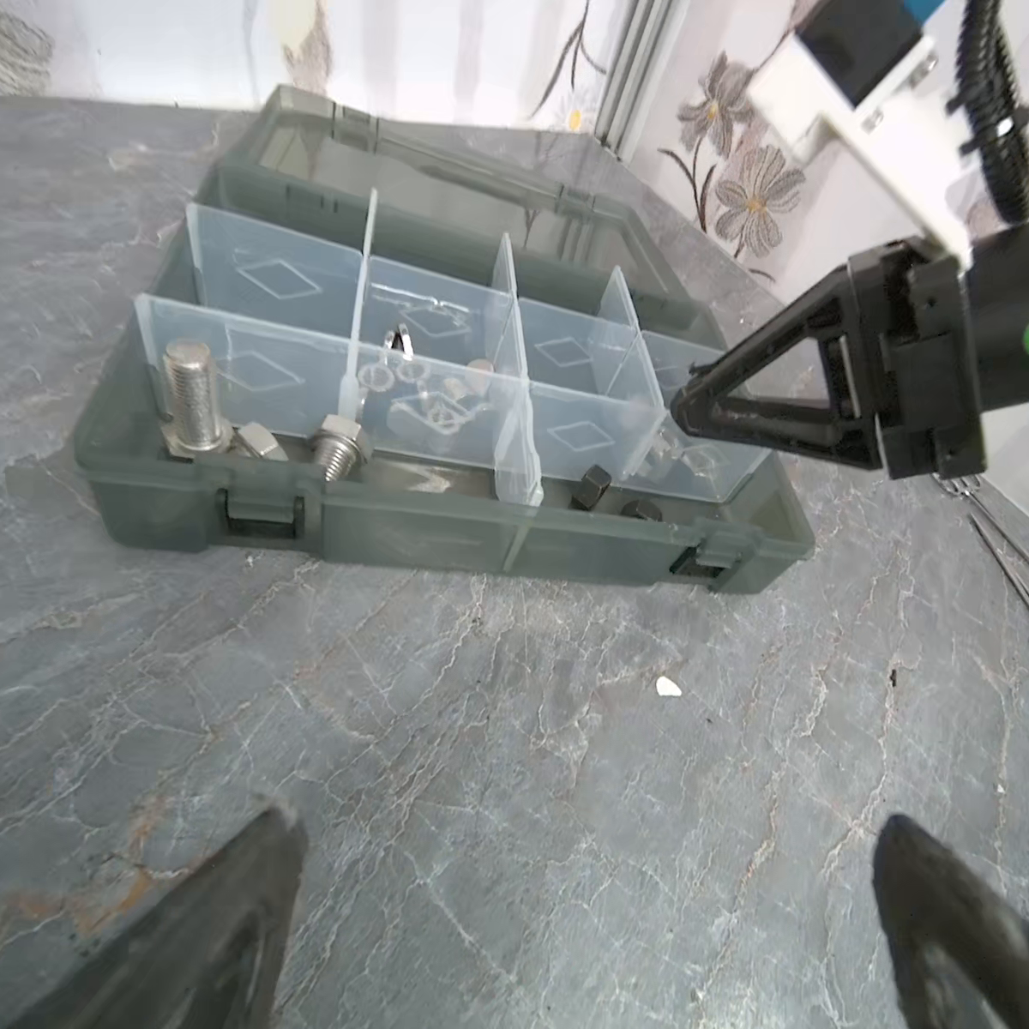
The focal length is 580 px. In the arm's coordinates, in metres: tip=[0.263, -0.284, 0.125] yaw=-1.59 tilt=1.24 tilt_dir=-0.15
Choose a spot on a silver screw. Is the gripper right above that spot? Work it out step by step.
Silver screw: pixel (199, 430)
Spot straight below the gripper: (443, 943)
Offset right in the image ≈ -0.121 m
Offset up in the image ≈ 0.138 m
Image right, in the arm's axes = (cos(yaw), sin(yaw)) = (cos(-1.59), sin(-1.59)) = (-0.019, -1.000)
Image up, in the arm's axes = (-sin(yaw), cos(yaw)) = (1.000, -0.019)
Move = offset right × image right + offset up × image up = -0.121 × (-0.019, -1.000) + 0.138 × (1.000, -0.019) = (0.140, 0.118) m
Goal = tip + move = (0.263, -0.284) + (0.140, 0.118) = (0.403, -0.166) m
Distance to move = √(0.140² + 0.118²) = 0.183 m
Lined up (within 0.02 m)? 0.183 ≥ 0.02, so no
